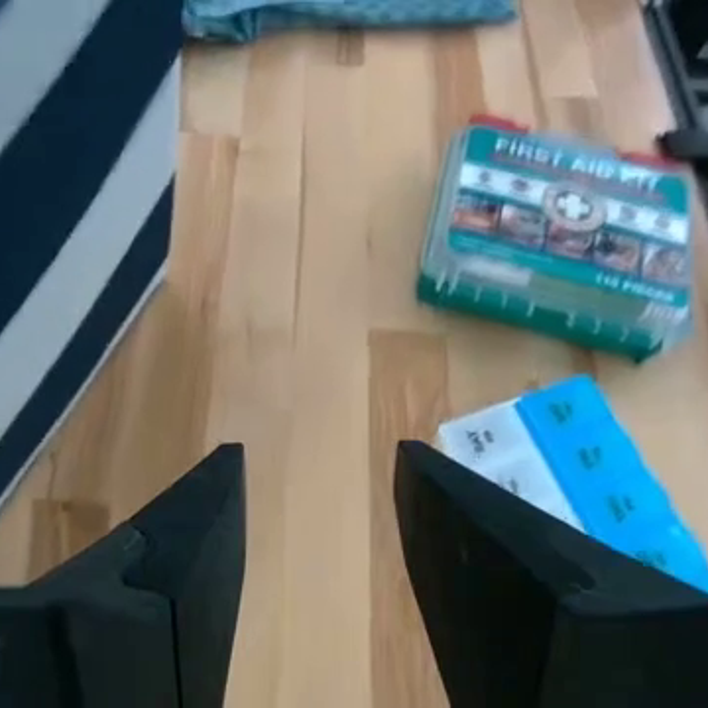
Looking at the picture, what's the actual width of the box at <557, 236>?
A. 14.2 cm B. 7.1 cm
A
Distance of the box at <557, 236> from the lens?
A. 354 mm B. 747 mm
A
